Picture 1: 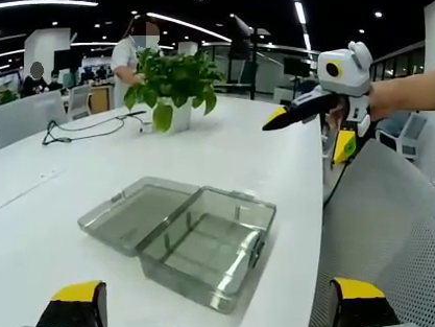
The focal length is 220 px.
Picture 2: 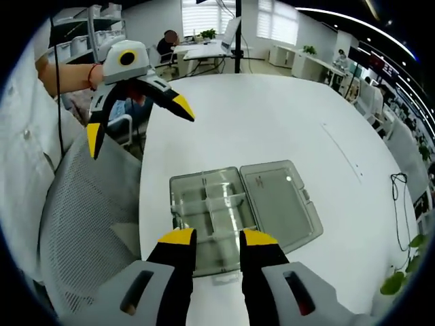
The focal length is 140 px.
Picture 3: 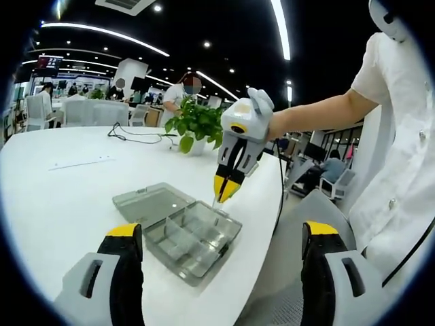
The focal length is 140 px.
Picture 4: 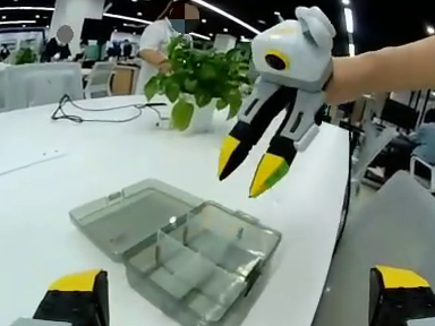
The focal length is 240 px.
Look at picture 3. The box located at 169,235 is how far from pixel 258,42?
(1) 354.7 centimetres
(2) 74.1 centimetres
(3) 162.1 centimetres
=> 1
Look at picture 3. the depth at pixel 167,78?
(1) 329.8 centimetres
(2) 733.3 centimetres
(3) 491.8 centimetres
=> 3
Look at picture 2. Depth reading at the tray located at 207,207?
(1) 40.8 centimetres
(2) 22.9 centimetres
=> 2
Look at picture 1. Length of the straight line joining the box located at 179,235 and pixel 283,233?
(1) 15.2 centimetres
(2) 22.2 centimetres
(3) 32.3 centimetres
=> 1
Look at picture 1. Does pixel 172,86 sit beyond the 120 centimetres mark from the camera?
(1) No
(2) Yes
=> 1
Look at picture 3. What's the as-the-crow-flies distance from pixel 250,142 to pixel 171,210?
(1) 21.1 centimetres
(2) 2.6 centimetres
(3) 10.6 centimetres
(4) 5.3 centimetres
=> 1
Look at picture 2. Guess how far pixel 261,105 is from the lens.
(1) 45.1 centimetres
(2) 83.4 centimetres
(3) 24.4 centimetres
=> 1
